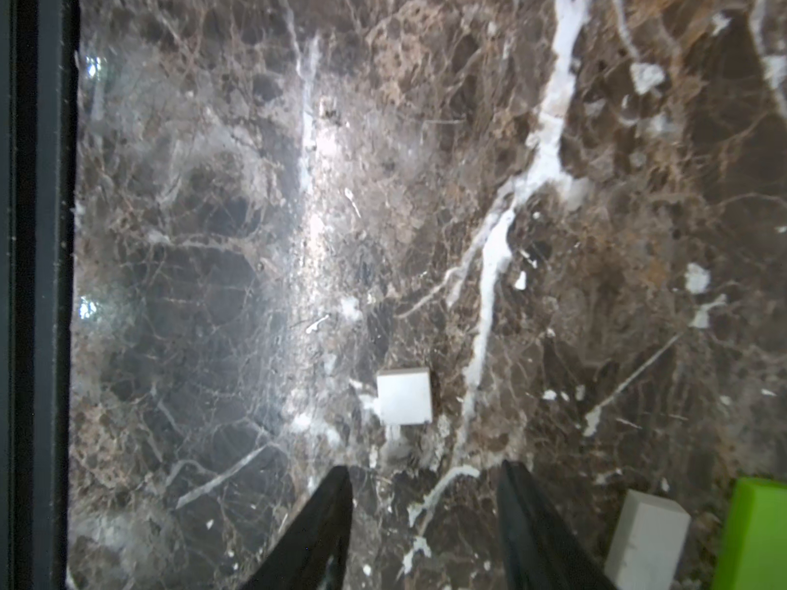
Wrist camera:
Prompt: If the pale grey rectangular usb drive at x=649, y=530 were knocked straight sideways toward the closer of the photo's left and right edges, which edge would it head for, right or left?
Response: right

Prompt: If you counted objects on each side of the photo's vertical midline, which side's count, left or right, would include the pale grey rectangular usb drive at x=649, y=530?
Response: right

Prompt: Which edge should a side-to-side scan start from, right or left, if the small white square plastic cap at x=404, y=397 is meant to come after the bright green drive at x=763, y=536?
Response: right

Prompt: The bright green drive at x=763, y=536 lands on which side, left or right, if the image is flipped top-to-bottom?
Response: right

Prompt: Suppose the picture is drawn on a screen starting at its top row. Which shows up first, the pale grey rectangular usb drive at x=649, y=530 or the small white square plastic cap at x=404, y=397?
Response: the small white square plastic cap

